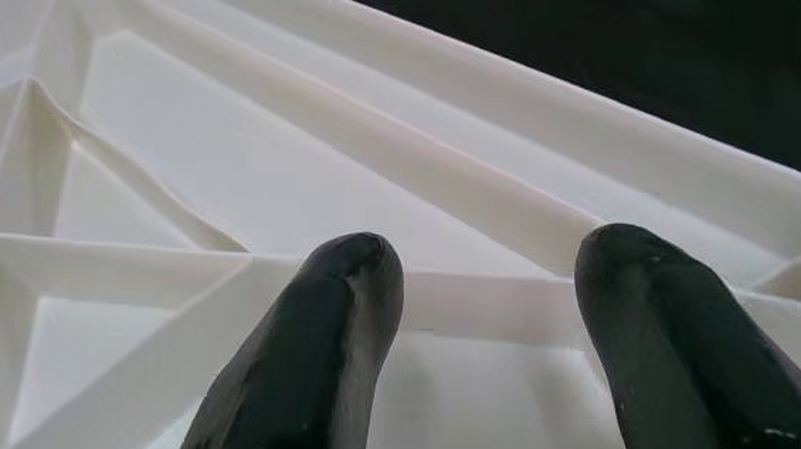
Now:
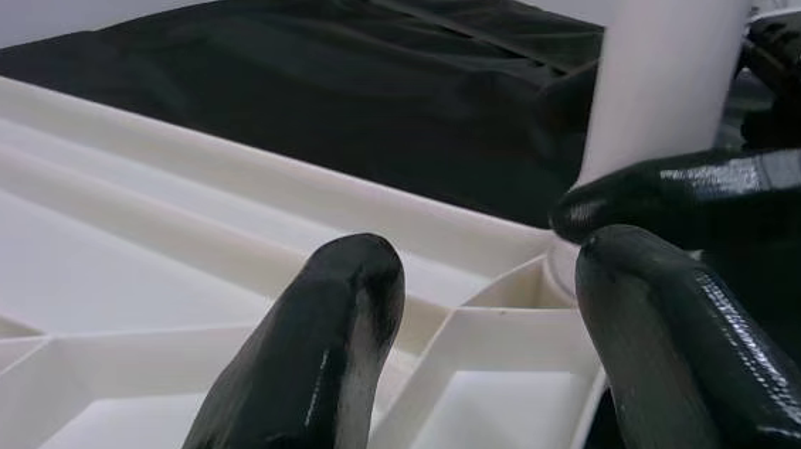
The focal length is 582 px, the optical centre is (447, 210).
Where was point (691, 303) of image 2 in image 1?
on the gripper
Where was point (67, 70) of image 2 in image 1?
out of view
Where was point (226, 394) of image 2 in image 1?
on the gripper
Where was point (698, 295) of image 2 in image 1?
on the gripper
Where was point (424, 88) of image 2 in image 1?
out of view
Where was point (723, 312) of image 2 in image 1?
on the gripper
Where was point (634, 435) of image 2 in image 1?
on the gripper
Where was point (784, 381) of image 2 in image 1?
on the gripper
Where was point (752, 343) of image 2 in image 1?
on the gripper
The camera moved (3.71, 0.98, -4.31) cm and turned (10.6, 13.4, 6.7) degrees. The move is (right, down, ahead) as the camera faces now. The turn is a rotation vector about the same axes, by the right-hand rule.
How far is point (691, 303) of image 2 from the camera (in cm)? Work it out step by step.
Same point in image 1: it moves with the camera, so can't triangulate
Depth ~ 6.8 cm
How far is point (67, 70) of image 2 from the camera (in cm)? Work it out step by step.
Same point in image 1: out of view, so can't triangulate
Depth ~ 38.9 cm
